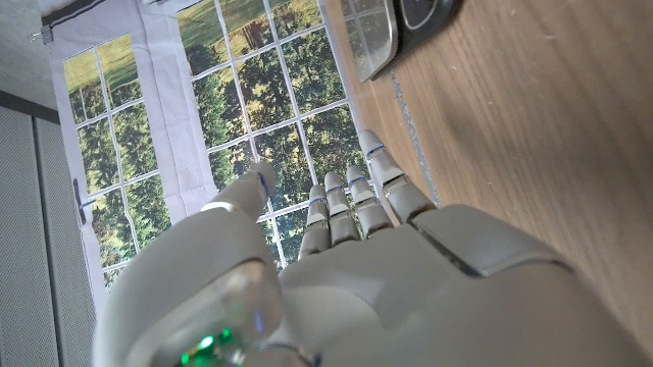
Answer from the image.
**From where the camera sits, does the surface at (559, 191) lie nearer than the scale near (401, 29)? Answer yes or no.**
yes

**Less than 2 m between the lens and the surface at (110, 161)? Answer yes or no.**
yes

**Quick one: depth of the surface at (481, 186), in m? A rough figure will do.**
about 0.18 m

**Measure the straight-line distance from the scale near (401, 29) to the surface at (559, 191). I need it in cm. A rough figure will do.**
about 16 cm

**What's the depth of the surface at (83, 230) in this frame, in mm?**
about 647 mm

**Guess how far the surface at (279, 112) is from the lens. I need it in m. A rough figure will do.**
about 0.59 m

